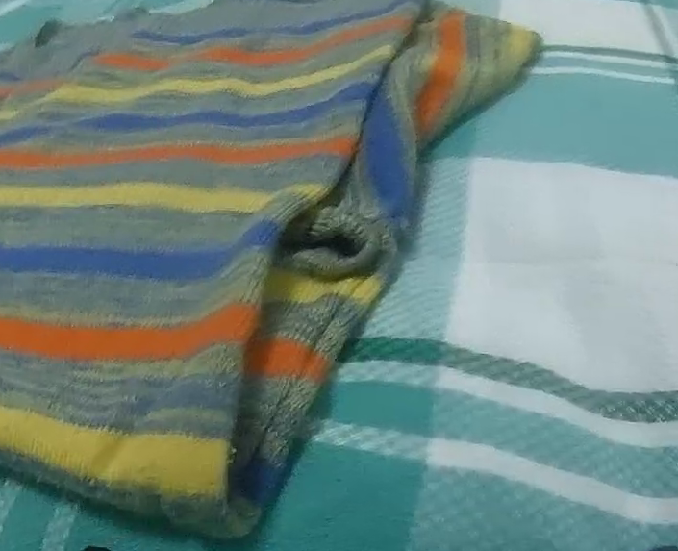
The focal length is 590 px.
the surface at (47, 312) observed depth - 136 mm
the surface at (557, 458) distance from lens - 101 mm
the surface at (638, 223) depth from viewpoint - 144 mm
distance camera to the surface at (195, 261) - 143 mm
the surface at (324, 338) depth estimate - 126 mm
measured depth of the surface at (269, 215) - 145 mm
